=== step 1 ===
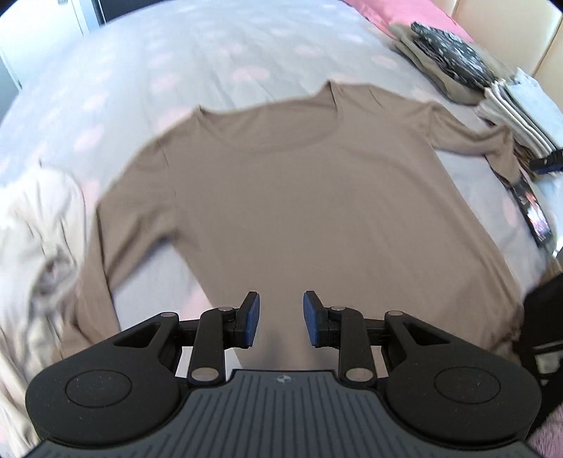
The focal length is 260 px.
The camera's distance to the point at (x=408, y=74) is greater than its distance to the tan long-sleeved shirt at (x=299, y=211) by 18 cm.
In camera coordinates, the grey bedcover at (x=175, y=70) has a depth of 45 cm.
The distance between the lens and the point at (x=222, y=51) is 49 cm.
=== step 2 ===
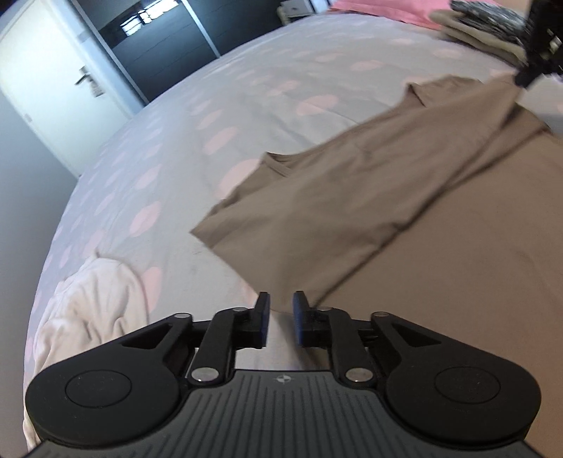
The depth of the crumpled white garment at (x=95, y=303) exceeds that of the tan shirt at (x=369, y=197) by 8 cm.
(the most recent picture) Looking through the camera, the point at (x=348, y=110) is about 34 cm away.
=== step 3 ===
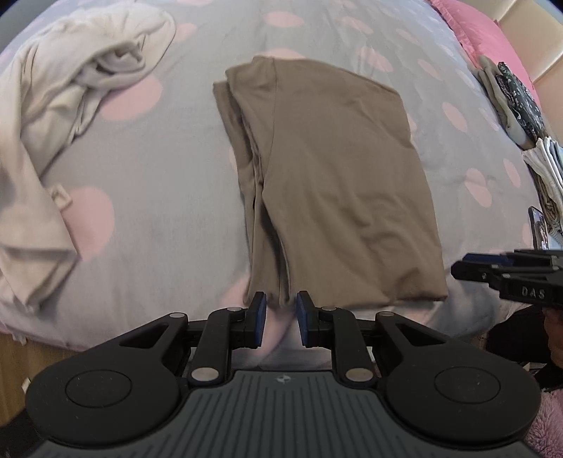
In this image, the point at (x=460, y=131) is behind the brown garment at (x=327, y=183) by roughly 13 cm.
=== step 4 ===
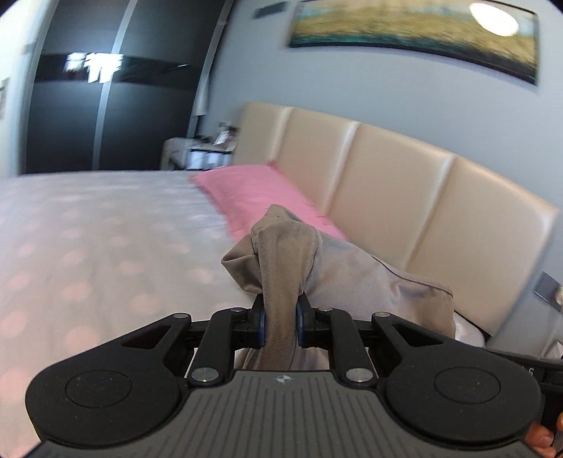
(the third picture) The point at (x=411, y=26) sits 52 cm from the camera.
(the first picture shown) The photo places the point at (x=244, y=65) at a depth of 46 cm.
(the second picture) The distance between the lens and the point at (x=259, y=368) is 18 cm.
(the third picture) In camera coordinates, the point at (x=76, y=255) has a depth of 17 cm.
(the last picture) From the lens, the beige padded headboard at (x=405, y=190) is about 97 cm away.
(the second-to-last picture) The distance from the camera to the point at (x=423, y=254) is 22 cm.
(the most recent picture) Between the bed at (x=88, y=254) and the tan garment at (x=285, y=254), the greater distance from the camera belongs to the bed.
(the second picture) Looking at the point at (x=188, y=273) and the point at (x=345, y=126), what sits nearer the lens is the point at (x=188, y=273).
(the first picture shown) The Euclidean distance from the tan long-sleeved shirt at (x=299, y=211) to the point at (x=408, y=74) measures 48 cm.
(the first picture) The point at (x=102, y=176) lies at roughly 32 cm from the camera.
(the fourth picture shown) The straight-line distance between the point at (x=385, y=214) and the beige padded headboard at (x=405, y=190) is 13 cm.
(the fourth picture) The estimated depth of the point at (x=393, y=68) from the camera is 97 cm.
